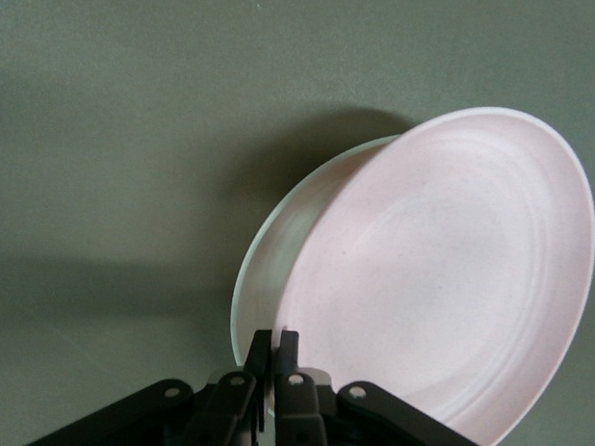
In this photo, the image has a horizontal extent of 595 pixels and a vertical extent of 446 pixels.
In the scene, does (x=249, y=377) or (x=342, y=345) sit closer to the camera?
(x=249, y=377)

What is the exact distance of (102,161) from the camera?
0.18 metres

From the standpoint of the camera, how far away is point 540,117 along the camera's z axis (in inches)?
9.42

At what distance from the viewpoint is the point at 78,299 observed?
19.2 cm

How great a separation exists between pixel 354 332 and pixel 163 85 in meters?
0.15

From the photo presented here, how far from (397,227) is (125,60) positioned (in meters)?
0.15

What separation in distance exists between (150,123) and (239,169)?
48 millimetres

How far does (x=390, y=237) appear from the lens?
183 mm

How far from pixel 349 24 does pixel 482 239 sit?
132 millimetres

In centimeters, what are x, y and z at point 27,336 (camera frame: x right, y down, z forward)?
(-14.0, 5.9, 19.2)

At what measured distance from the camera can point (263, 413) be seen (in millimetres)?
134

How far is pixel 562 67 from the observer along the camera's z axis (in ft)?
0.76

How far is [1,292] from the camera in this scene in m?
0.18

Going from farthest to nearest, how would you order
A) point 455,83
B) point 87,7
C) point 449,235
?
1. point 455,83
2. point 449,235
3. point 87,7

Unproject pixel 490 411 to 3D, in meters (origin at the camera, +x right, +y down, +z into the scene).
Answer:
(0.110, 0.107, 0.209)

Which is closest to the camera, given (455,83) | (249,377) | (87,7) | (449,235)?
(249,377)

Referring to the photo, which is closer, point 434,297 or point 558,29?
point 434,297

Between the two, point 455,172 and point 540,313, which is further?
point 540,313

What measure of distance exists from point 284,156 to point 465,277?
0.12 m

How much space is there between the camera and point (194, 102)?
7.12 inches

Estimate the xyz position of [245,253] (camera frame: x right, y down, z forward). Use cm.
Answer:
(-3.0, 1.7, 21.2)

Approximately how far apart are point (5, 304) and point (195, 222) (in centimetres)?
10.1

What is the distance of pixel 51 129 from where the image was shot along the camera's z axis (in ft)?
0.55
